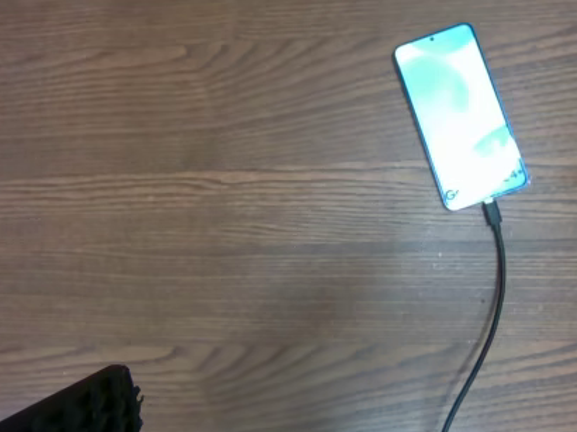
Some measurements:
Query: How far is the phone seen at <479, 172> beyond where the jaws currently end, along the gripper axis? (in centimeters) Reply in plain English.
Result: The remaining forward travel before the fingers are even with the phone seen at <479, 172> is 31.1 cm.
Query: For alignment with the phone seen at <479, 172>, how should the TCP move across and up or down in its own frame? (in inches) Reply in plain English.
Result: In the end effector's frame, pointing the fingers straight at the phone seen at <479, 172> calls for a shift of 4.2 in right and 2.2 in down.
